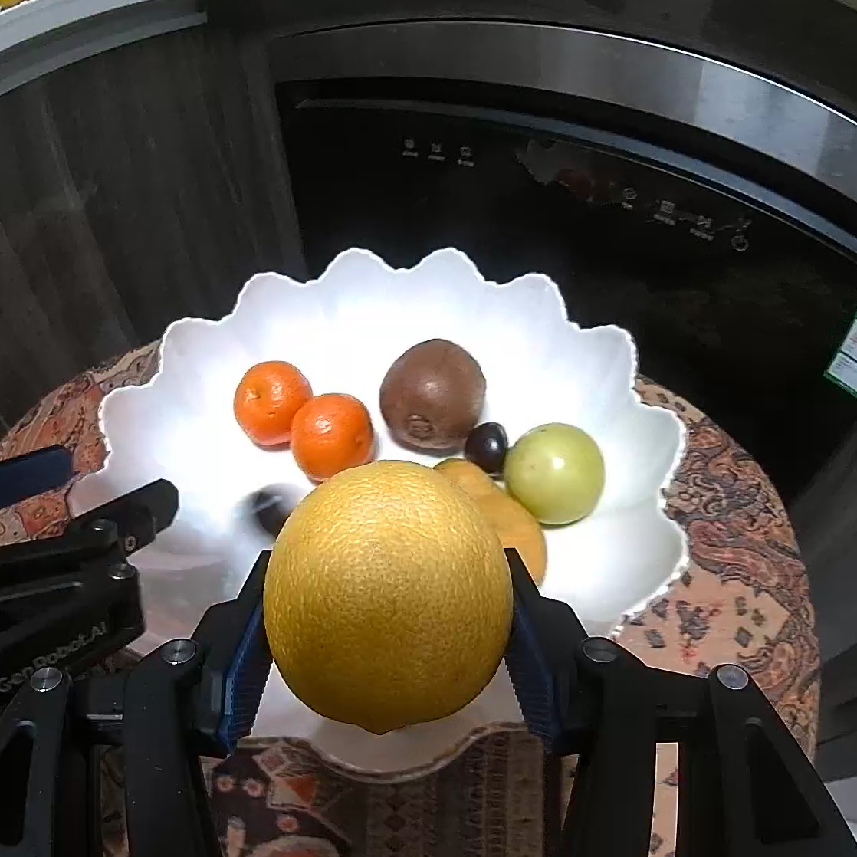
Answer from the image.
Query: Is the width of the brown round fruit at pixel <433, 389> greater than 26 mm? Return a boolean.
Result: true
Query: Hey, how would you shift the brown round fruit at pixel <433, 389> so it ends up where the white scalloped bowl at pixel <343, 323> is? Use the camera's left/right, up/down and forward/back. [mm]
Result: left: 51 mm, up: 49 mm, forward: 67 mm
